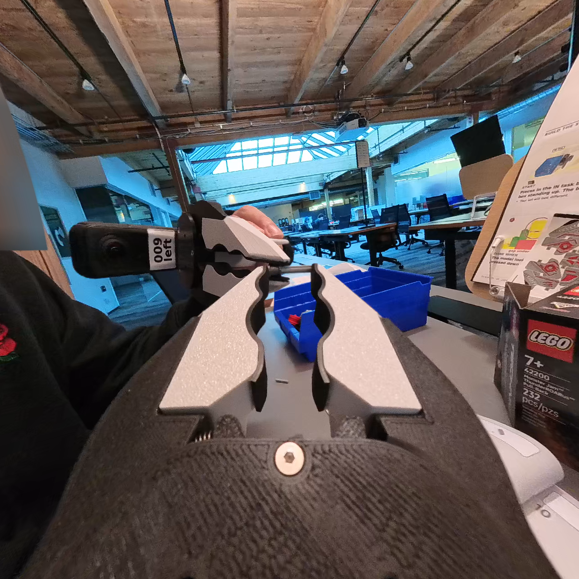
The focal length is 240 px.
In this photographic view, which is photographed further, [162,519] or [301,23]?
[301,23]

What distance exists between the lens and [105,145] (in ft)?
14.86

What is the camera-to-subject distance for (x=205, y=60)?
345.9cm

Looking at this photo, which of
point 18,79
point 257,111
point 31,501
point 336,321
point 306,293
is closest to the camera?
point 336,321

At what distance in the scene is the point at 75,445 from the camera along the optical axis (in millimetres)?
264

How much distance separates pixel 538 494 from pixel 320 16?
464.8cm

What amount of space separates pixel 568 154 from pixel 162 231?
51.6 cm

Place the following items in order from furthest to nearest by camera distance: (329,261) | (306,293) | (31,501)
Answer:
(329,261) > (306,293) > (31,501)

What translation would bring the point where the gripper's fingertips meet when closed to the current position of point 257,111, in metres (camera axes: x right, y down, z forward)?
(-0.649, -3.558, 4.713)

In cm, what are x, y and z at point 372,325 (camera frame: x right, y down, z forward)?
(3.1, 1.3, 9.0)

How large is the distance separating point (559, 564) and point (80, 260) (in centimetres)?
39.6

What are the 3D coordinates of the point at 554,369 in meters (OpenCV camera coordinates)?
(0.225, 0.068, 0.206)

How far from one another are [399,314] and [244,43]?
4465 millimetres

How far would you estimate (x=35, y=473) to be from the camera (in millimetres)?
228

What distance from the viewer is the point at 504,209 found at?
383mm

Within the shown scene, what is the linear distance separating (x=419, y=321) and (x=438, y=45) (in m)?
5.94

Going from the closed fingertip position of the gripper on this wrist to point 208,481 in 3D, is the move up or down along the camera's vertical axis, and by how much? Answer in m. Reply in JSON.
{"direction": "down", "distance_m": 0.051}

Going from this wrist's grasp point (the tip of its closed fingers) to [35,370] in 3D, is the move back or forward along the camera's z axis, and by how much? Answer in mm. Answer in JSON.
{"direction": "forward", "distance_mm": 95}

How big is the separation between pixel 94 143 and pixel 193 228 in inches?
239.31

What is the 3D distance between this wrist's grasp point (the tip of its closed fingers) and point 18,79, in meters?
4.87

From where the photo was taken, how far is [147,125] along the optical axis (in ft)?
14.92

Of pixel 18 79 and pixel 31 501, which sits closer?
pixel 31 501

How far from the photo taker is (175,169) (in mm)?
4797

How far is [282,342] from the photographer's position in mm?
553

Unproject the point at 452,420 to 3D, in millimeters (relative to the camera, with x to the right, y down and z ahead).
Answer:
(41, 33, 60)

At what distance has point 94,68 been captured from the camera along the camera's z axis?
323.4 cm

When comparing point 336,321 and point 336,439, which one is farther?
point 336,321
